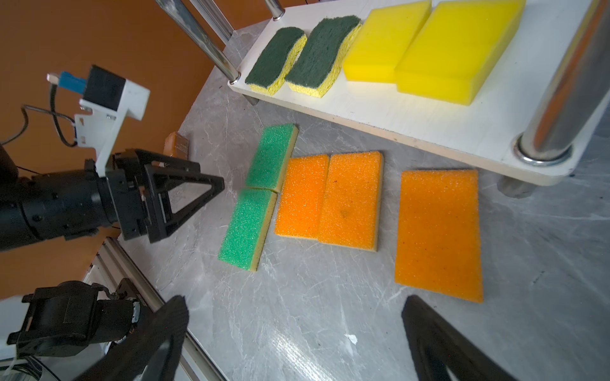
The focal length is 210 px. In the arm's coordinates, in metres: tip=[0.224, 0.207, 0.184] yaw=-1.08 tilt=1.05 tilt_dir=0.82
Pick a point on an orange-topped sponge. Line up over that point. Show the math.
Orange-topped sponge: pixel (439, 240)
Going straight down, the gripper lands at: (377, 306)
Offset right in the image ≈ 0.072 m
Offset up in the image ≈ 0.052 m
Image right, in the arm's axes = (cos(yaw), sin(yaw)) = (cos(-1.08), sin(-1.08)) = (0.471, -0.882)
Image up, in the arm's axes = (-sin(yaw), cos(yaw)) = (0.882, 0.471)
Move = offset right × image right + offset up × image up = 0.072 × (0.471, -0.882) + 0.052 × (0.882, 0.471) = (0.080, -0.039) m
Goal = tip + move = (0.224, 0.207) + (0.080, -0.039) = (0.304, 0.168) m
Distance to move = √(0.080² + (-0.039)²) = 0.089 m
Already lined up (within 0.02 m)? 0.089 ≥ 0.02, so no
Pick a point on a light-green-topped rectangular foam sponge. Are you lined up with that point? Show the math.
Light-green-topped rectangular foam sponge: pixel (251, 218)
Going straight down, the gripper lands at: (377, 306)
Offset right in the image ≈ -0.169 m
Offset up in the image ≈ 0.119 m
Image right, in the arm's axes = (cos(yaw), sin(yaw)) = (cos(-1.08), sin(-1.08)) = (0.471, -0.882)
Image up, in the arm's axes = (-sin(yaw), cos(yaw)) = (0.882, 0.471)
Move = offset right × image right + offset up × image up = -0.169 × (0.471, -0.882) + 0.119 × (0.882, 0.471) = (0.025, 0.205) m
Goal = tip + move = (0.224, 0.207) + (0.025, 0.205) = (0.249, 0.412) m
Distance to move = √(0.025² + 0.205²) = 0.207 m
Lined up (within 0.02 m)? 0.207 ≥ 0.02, so no
